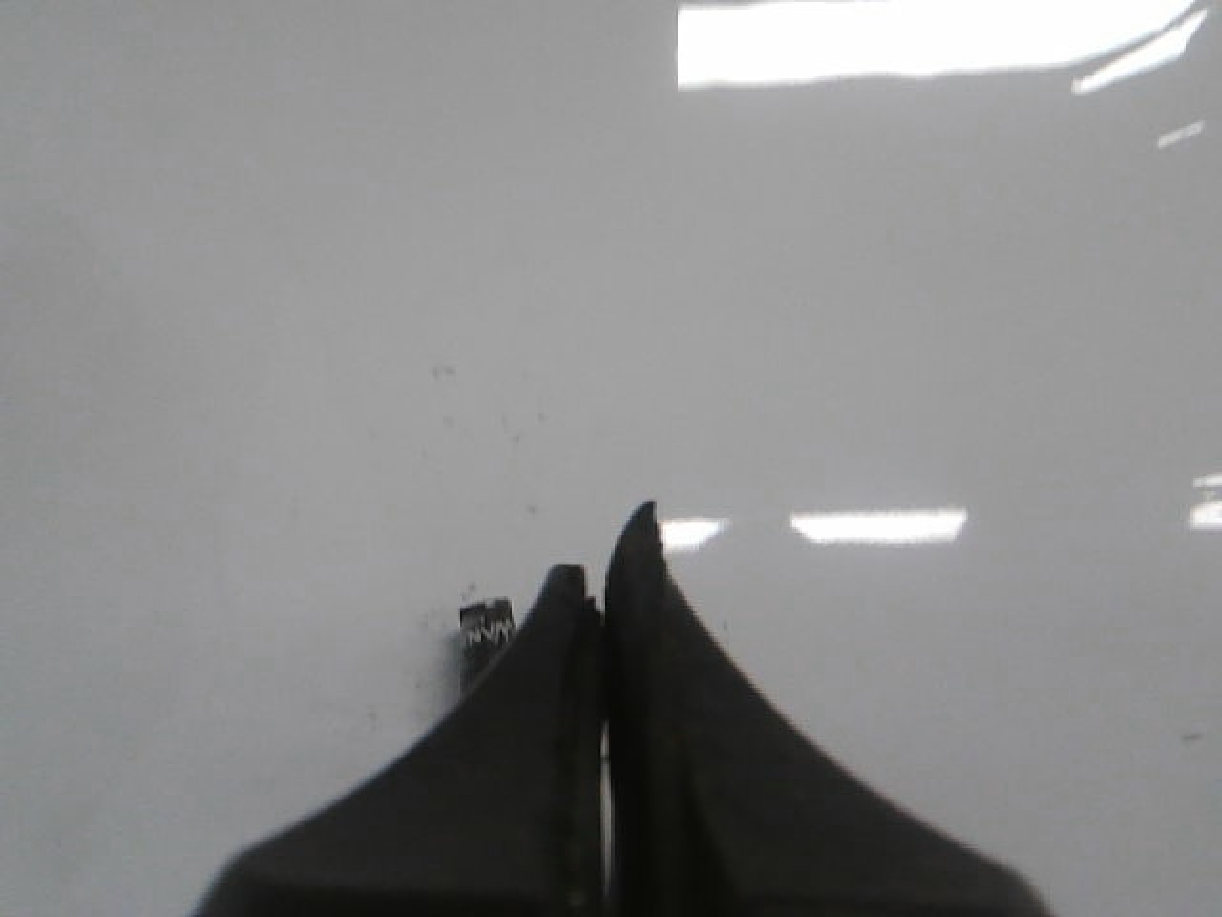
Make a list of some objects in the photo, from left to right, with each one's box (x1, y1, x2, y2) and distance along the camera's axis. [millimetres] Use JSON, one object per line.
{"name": "black plastic object", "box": [199, 567, 603, 917], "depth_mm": 66}
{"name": "black plastic object", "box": [460, 598, 516, 692], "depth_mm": 339}
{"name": "black plastic object", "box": [605, 504, 1046, 917], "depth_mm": 67}

